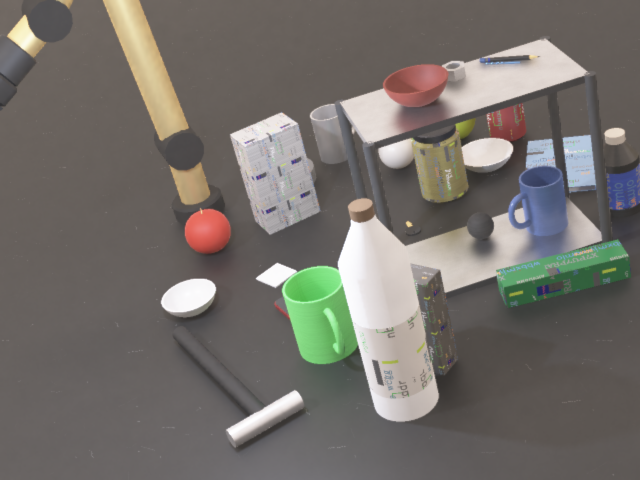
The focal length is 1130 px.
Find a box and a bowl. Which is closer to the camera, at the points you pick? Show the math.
Box: at (563, 273), depth ≈ 162.5 cm
Bowl: at (189, 297), depth ≈ 185.0 cm
Comparison: 162.5 < 185.0
Closer: box
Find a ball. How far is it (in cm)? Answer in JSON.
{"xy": [397, 154], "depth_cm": 202.8}
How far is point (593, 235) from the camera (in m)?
1.733
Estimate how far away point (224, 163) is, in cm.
224.7
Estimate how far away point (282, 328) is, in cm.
172.9
